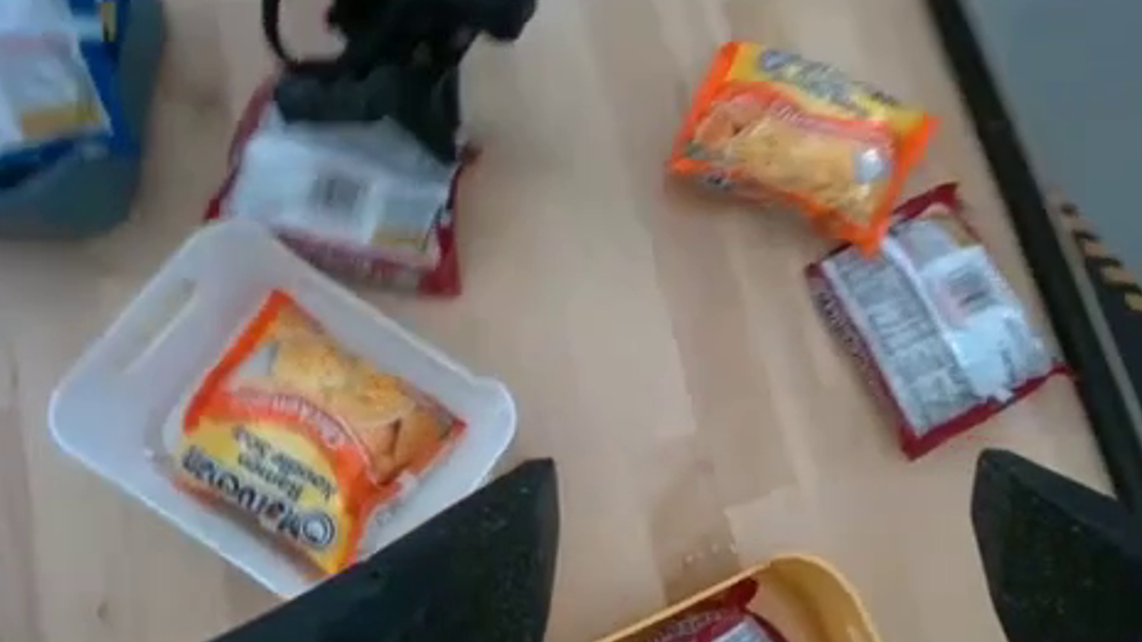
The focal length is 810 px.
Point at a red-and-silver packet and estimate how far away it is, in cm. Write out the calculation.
Position in the image: (919, 306)
Opposite edges: (883, 244), (987, 417)
Size in the image = √((987 − 883)² + (417 − 244)²) = 202 px
Physical size ≈ 12.1 cm
Distance from the camera = focal length × physical size ÷ size in the image = 810 × 12.1 ÷ 202 = 48.5 cm
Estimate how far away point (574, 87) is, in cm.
53.8
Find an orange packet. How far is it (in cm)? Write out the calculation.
Position in the image: (798, 136)
Opposite edges: (697, 98), (903, 180)
Size in the image = √((903 − 697)² + (180 − 98)²) = 222 px
Physical size ≈ 14.0 cm
Distance from the camera = focal length × physical size ÷ size in the image = 810 × 14.0 ÷ 222 = 51.1 cm
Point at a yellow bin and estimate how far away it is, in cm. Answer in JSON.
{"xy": [808, 601], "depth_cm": 44.3}
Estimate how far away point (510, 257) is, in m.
0.505
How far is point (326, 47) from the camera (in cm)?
53.1
